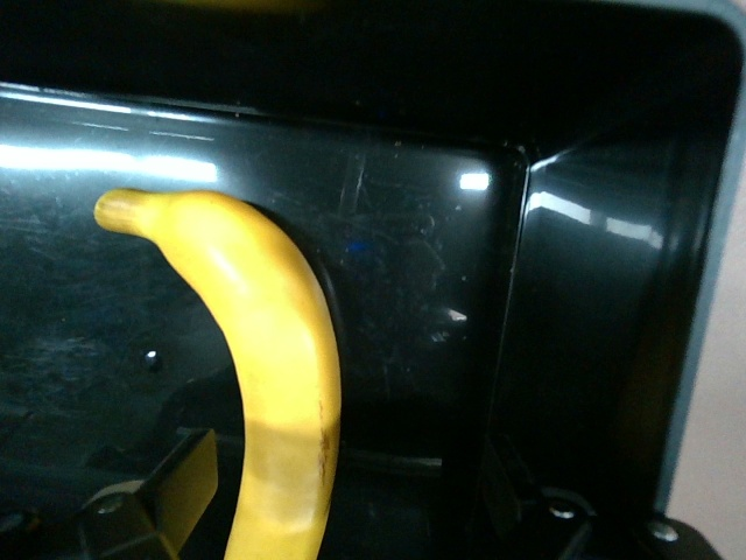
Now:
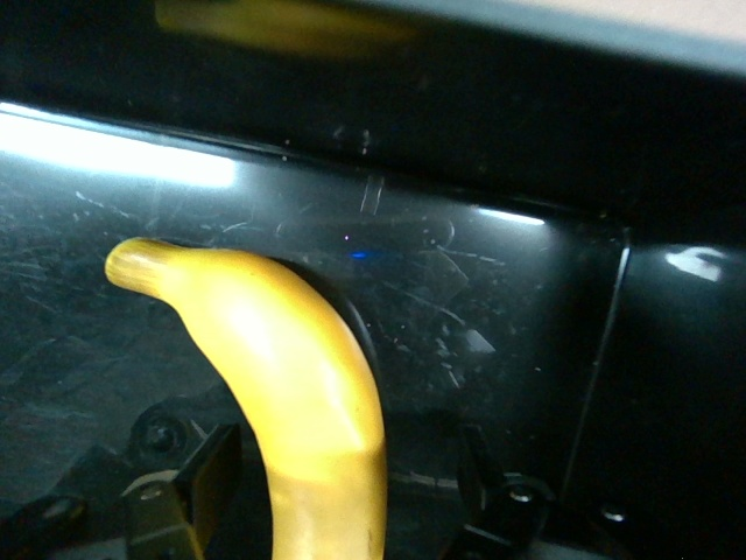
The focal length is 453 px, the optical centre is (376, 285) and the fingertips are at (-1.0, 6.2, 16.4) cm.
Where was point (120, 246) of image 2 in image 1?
[105, 194]
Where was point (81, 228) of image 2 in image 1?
[72, 185]
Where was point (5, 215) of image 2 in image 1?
[7, 179]
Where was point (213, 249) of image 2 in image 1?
[184, 195]
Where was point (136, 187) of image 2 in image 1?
[117, 149]
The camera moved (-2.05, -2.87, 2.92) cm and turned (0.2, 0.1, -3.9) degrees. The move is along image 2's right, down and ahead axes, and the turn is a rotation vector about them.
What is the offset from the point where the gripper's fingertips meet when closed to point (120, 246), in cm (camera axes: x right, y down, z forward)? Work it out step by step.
Same point in image 1: (105, 194)
Lens distortion: small
Corrected for the turn = (105, 194) rotated by (-0.2, -0.1, 3.9) degrees = (111, 177)
Disparity in y = 177 - 246 = -69 px
Pixels from centre = 177 - 285 = -108 px
Depth = (focal length · move down - pixels from centre · move ahead) / disparity = (453 · (-2.87) - (-108) · 2.92) / (-69) = (-1300.11 - (-315.36)) / (-69) = -984.75 / (-69) = 14.3 cm
Right of the camera = (x - centre x) · depth / focal length = (120 - 376) · 14.3 / 453 = -8.1 cm
Down from the camera = (y - centre y) · depth / focal length = (246 - 285) · 14.3 / 453 = -1.2 cm
Offset = (right, down, depth) - fingertips = (-8.1, -1.2, 14.3) - (-1.0, 6.2, 16.4) = (-7.1, -7.4, -2.1) cm
If I closed now, would that point be between the fingertips? no
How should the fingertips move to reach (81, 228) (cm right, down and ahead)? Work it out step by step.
Same point in image 1: (72, 185)
Lens distortion: small
Corrected for the turn = (72, 185) rotated by (-0.2, -0.1, 3.9) degrees = (79, 166)
Disparity in y = 166 - 228 = -62 px
Pixels from centre = 166 - 285 = -119 px
Depth = (focal length · move down - pixels from centre · move ahead) / disparity = (453 · (-2.87) - (-119) · 2.92) / (-62) = (-1300.11 - (-347.48)) / (-62) = -952.63 / (-62) = 15.4 cm
Right of the camera ≈ -10.2 cm
Down from the camera ≈ -2.0 cm
Offset = (right, down, depth) - fingertips = (-10.2, -2.0, 15.4) - (-1.0, 6.2, 16.4) = (-9.2, -8.2, -1.0) cm
If I closed now, would that point be between the fingertips? no
